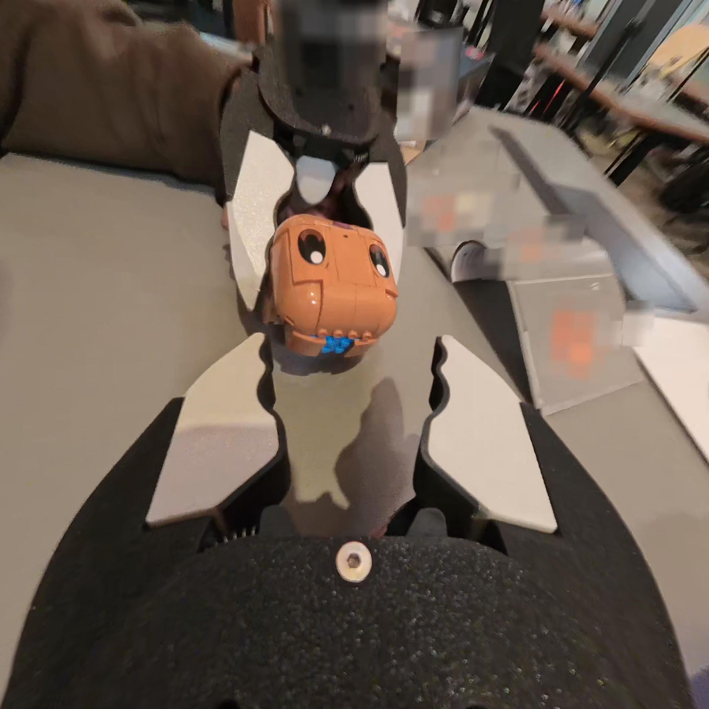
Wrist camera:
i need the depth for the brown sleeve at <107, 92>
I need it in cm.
~21.1 centimetres
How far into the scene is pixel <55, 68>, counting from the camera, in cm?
~20.3 centimetres
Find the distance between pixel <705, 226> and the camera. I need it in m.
~2.923 metres
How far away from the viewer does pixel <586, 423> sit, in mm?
~219 millimetres
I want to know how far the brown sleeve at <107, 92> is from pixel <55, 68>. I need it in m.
~0.031 metres
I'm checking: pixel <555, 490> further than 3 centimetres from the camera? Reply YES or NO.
YES
